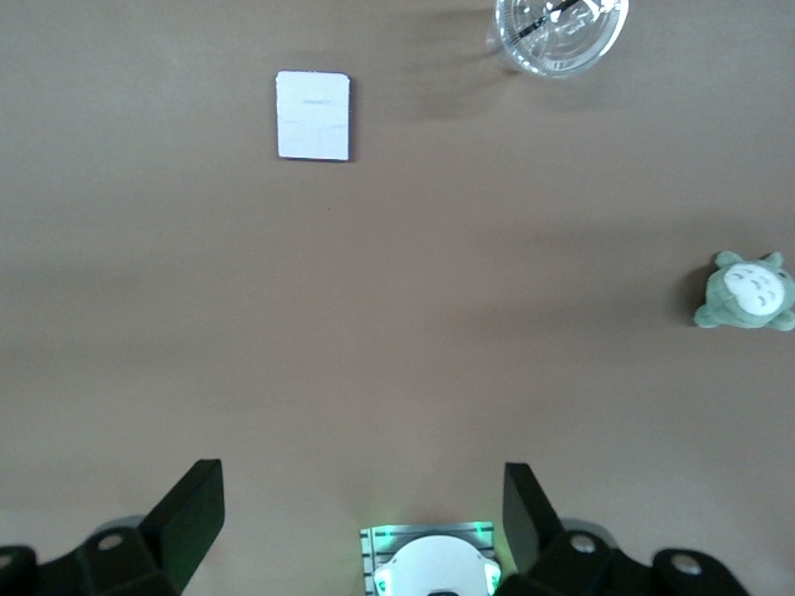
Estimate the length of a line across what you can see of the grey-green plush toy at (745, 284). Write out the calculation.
Actual span ~ 7.4 cm
Edges: (744, 327), (746, 261)
Span in pixels = sqrt((746 - 744)**2 + (327 - 261)**2) = 66 px
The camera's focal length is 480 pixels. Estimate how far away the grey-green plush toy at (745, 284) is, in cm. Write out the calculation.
Depth = focal length * actual span / span in pixels = 480 * 7.4 / 66 = 53.8 cm
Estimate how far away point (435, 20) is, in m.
0.483
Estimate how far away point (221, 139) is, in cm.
51.7
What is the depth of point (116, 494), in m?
0.675
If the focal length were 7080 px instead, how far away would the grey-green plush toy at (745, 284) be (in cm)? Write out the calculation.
Depth = focal length * actual span / span in pixels = 7080 * 7.4 / 66 = 793.8 cm
